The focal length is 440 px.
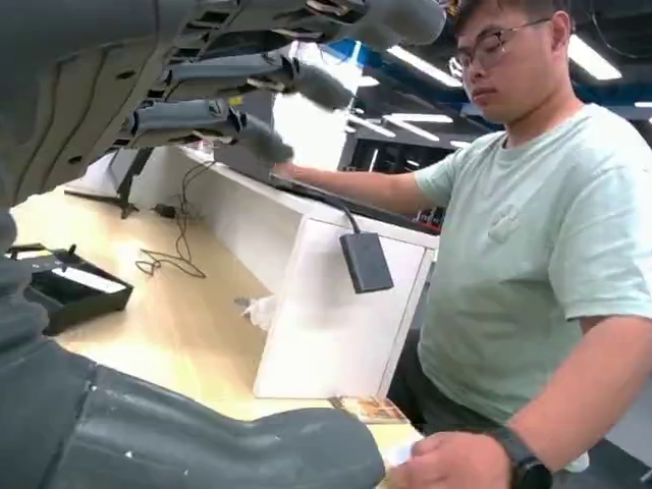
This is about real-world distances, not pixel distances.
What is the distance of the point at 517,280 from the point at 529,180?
0.149m

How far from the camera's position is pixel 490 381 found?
72.7 cm

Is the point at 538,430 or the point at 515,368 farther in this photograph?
the point at 515,368

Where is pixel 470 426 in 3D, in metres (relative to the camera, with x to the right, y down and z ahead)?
(0.259, 0.327, 0.769)

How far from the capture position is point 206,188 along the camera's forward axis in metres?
1.563

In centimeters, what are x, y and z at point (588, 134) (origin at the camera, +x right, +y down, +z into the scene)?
(36.0, -15.0, 58.7)

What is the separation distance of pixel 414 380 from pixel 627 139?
22.60 inches

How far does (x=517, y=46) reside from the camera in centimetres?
59.5

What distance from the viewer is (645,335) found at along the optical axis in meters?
0.463

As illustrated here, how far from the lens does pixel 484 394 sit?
0.741 metres

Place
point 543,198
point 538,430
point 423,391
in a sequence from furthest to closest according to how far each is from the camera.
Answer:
point 423,391 → point 543,198 → point 538,430

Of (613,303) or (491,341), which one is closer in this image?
(613,303)

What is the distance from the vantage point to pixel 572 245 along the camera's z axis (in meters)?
0.542

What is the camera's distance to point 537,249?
0.615 meters

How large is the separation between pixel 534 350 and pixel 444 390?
207mm

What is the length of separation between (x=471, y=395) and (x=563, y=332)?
20.6 centimetres

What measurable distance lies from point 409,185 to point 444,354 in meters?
0.329

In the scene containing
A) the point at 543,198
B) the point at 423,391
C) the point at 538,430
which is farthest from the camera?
the point at 423,391

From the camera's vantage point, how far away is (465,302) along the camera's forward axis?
0.727m

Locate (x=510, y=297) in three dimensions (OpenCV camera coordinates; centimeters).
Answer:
(28.4, 8.2, 65.9)

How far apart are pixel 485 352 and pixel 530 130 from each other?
36.4 cm

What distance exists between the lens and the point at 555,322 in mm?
642
